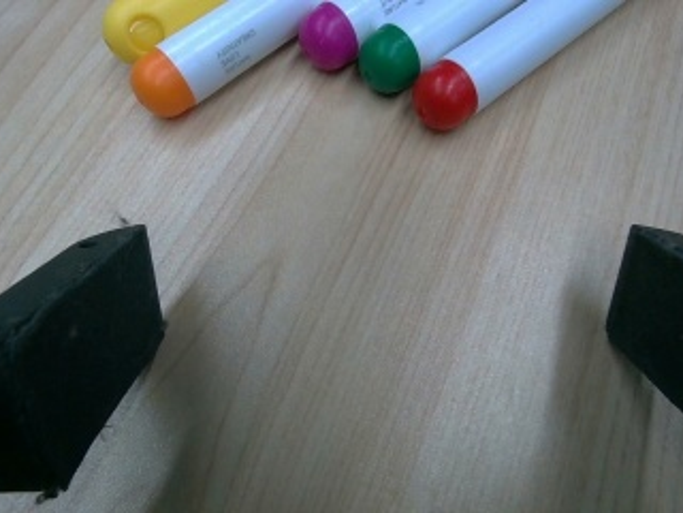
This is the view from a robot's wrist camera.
**From where the camera sits, does the spot at 13,73 lie nearer than the spot at 144,398? Return a boolean.**
False

**How far away does the spot at 585,231 sit from the point where this was shot? Give it in mm. Number only.**
103

**Camera-to-spot at 216,396 range? Give it in mm. Number only.**
90

**Distance of the spot at 69,125 from the lens? Give it in mm. Number only.**
115

**How far back from the lens is the spot at 282,405? Give it in mm. Number only.**
89

**Distance of the spot at 447,323 from the lens? Give it in mm. Number only.**
95

**What's the spatial distance between the spot at 282,405 and the spot at 144,398? Give it in mm. Number only.**
27

